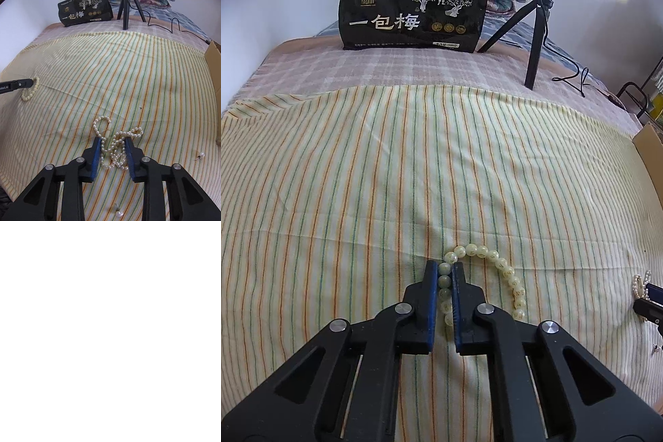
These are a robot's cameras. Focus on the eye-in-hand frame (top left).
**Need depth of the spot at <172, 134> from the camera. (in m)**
Depth: 0.112 metres.

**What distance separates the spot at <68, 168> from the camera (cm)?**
Maybe 6.5 centimetres.

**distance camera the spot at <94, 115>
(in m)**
It's about 0.134 metres away.

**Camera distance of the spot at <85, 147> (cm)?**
It's about 11.8 centimetres away.

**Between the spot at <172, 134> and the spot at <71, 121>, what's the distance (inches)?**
5.2 inches

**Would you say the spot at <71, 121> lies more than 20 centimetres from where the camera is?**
No.

